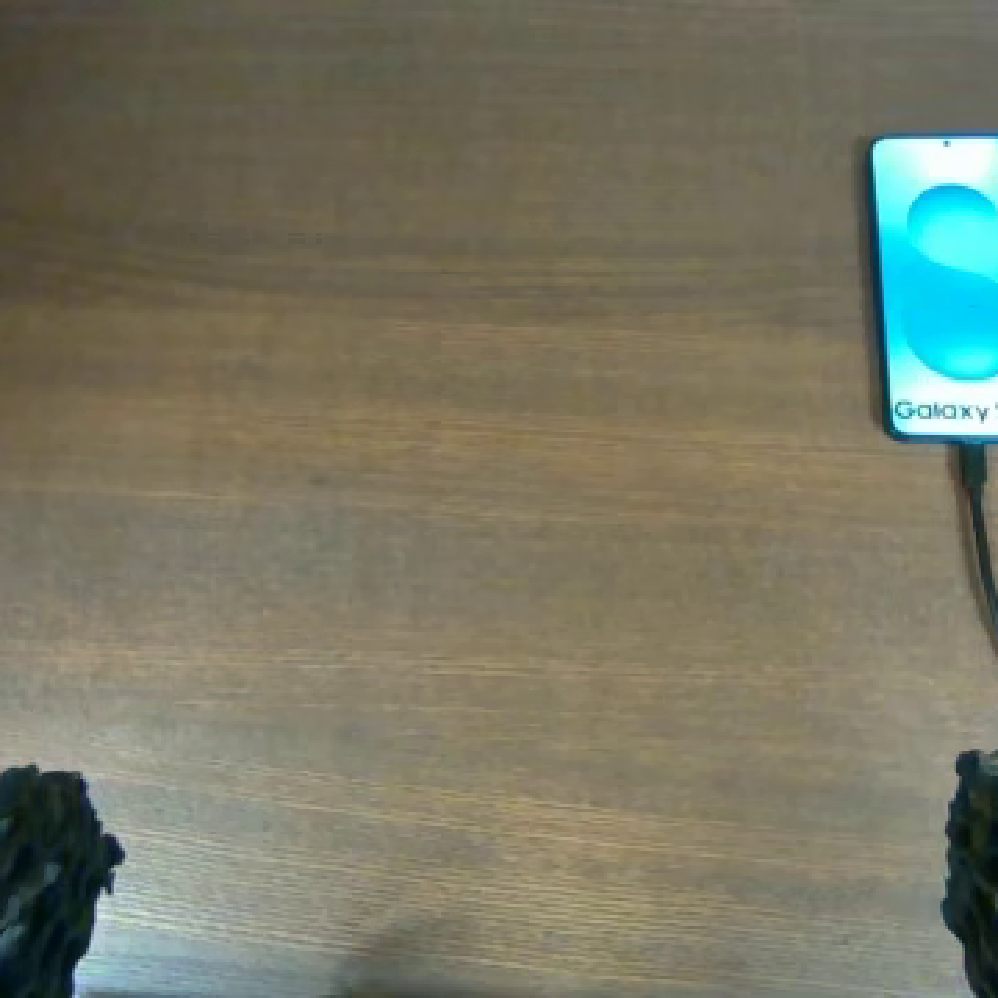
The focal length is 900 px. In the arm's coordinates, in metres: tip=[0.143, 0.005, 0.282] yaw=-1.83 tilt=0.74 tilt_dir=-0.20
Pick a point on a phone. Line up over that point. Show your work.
Phone: pixel (968, 389)
Where the gripper would land: (562, 773)
Error right in the picture: about 0.183 m
Error up in the picture: about 0.169 m
Picture right, in the arm's axes = (cos(yaw), sin(yaw)) = (cos(-1.83), sin(-1.83)) = (-0.256, -0.967)
Picture up, in the arm's axes = (-sin(yaw), cos(yaw)) = (0.967, -0.256)
Move = error right * picture right + error up * picture up = 0.183 * (-0.256, -0.967) + 0.169 * (0.967, -0.256) = (0.117, -0.220) m
New position = tip + move = (0.143, 0.005) + (0.117, -0.220) = (0.260, -0.215) m
Length of the move = sqrt(0.117^2 + (-0.220)^2) = 0.249 m
Lined up already (within 0.02 m)? 0.249 >= 0.02, so no
